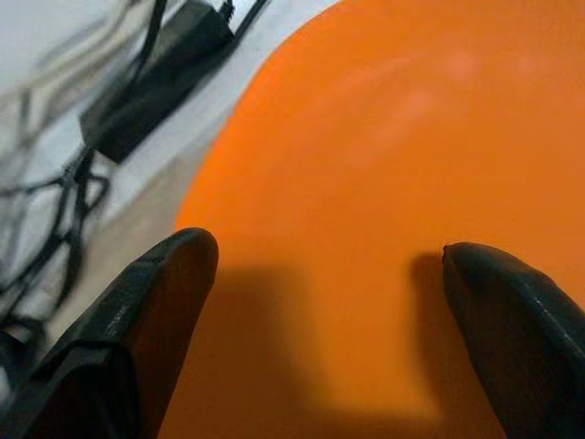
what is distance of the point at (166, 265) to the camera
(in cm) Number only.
7.6
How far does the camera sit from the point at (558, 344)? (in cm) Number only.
6.1
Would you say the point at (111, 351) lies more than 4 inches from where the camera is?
nope
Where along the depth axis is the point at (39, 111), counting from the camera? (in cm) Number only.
29.0
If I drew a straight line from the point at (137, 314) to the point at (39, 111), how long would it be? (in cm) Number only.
30.6
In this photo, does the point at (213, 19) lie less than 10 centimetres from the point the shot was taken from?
nope
